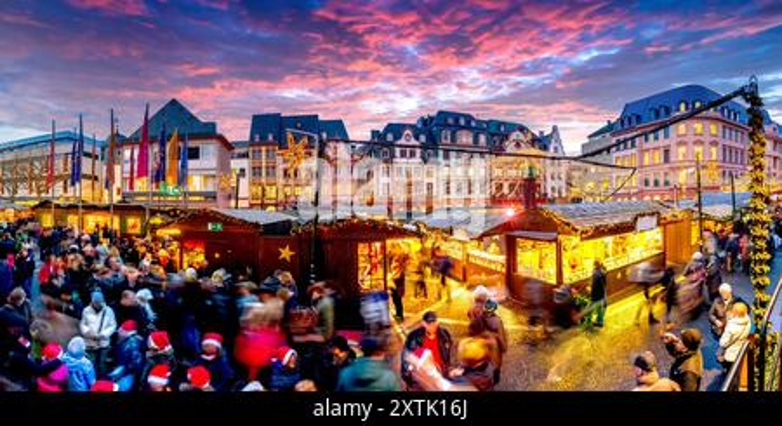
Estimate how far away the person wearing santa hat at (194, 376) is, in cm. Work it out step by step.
Endpoints: (178, 388), (213, 388)
True size: about 24.7 cm
Size in the image = 213 - 178 = 35 px
Focal length: about 410 px
Depth = focal length * true size / size in the image = 410 * 24.7 / 35 = 289.3 cm
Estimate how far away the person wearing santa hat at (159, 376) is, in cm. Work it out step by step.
Endpoints: (159, 363), (159, 391)
True size: about 20.1 cm
Size in the image = 391 - 363 = 28 px
Depth = focal length * true size / size in the image = 410 * 20.1 / 28 = 294.3 cm
